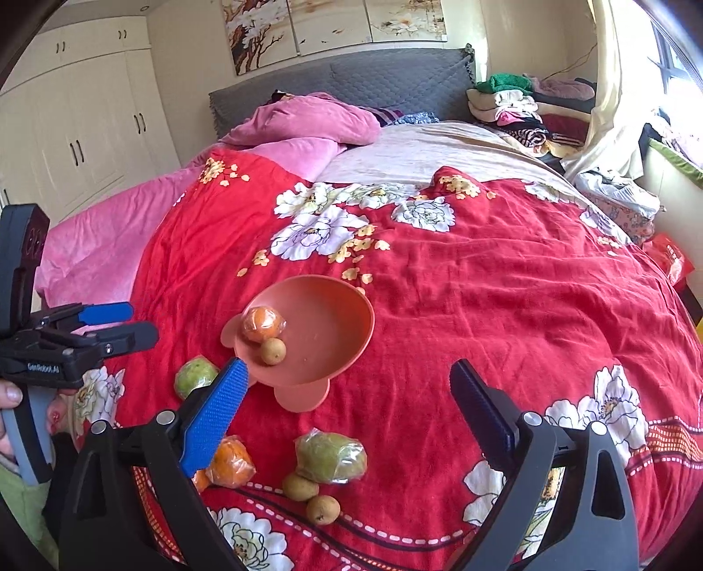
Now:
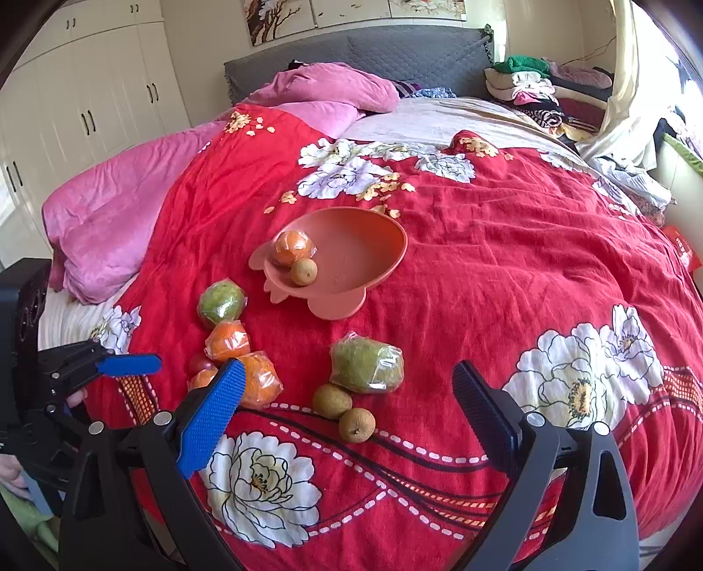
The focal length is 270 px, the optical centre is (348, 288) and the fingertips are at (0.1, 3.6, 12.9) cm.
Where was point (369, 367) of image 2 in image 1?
[330, 465]
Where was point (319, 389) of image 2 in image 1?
[287, 478]
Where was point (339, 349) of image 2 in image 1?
[302, 447]
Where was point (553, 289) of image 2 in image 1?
[530, 363]
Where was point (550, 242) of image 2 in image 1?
[532, 302]
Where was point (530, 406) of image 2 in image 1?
[493, 495]
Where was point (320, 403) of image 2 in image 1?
[289, 490]
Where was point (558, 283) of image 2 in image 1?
[537, 354]
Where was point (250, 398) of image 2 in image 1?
[227, 481]
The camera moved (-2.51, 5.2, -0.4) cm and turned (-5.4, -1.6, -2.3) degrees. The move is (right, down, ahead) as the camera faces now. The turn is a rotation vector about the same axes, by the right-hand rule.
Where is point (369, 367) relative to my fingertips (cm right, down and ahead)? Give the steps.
Same point in image 1: (330, 465)
Lens distortion: too large to triangulate
Depth ≈ 16.4 cm
Right of the camera = (x - centre x) * depth / focal length = (369 - 348) * 16.4 / 270 = 1.3 cm
Down from the camera = (y - centre y) * depth / focal length = (367 - 288) * 16.4 / 270 = 4.8 cm
From the fingertips = (right, down, depth) - fingertips = (1.3, 4.8, 16.4) - (0.1, 3.6, 12.9) = (1.2, 1.2, 3.5) cm
Would closing now pinch that exact spot? no
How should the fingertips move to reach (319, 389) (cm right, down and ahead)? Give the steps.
Same point in image 1: (287, 478)
Lens distortion: too large to triangulate
Depth ≈ 17.5 cm
Right of the camera ≈ -2.0 cm
Down from the camera ≈ 6.9 cm
From the fingertips = (right, down, depth) - fingertips = (-2.0, 6.9, 17.5) - (0.1, 3.6, 12.9) = (-2.1, 3.3, 4.6) cm
Would closing now pinch that exact spot? no
